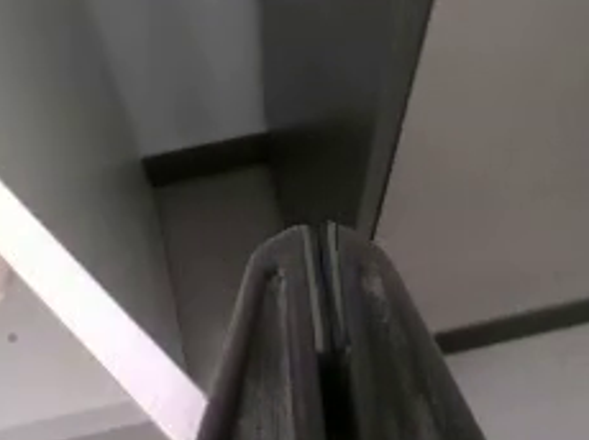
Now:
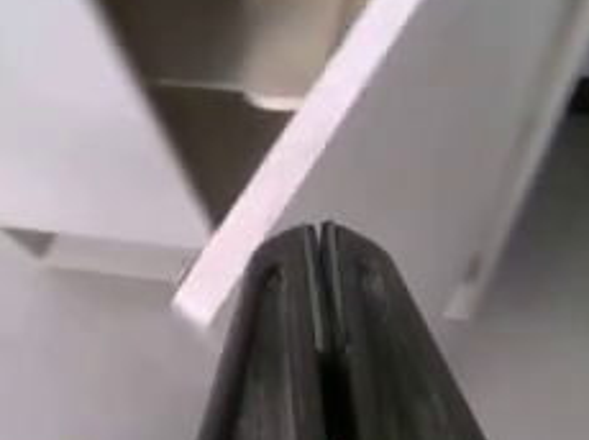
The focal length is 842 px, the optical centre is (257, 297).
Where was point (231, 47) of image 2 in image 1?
out of view
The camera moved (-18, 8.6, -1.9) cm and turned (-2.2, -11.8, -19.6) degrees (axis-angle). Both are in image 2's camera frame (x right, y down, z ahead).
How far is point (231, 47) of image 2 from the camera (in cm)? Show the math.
In image 1: out of view, so can't triangulate
Depth ≈ 76.1 cm
